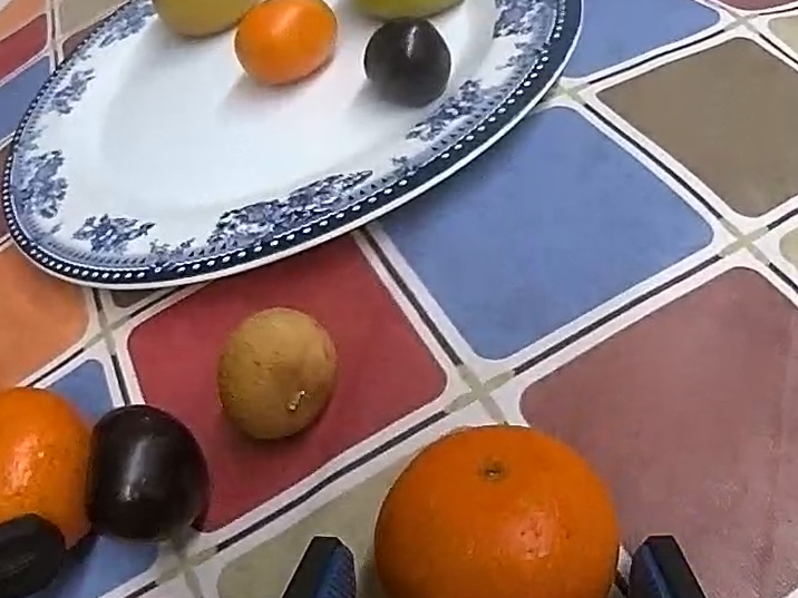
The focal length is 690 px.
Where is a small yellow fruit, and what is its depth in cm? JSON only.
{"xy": [280, 362], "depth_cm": 13.4}
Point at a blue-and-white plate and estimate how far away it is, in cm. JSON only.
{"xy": [156, 166], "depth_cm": 20.0}
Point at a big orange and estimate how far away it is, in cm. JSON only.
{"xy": [496, 528], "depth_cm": 10.0}
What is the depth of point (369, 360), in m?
0.157
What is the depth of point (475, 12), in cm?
21.6
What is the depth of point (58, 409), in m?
0.130
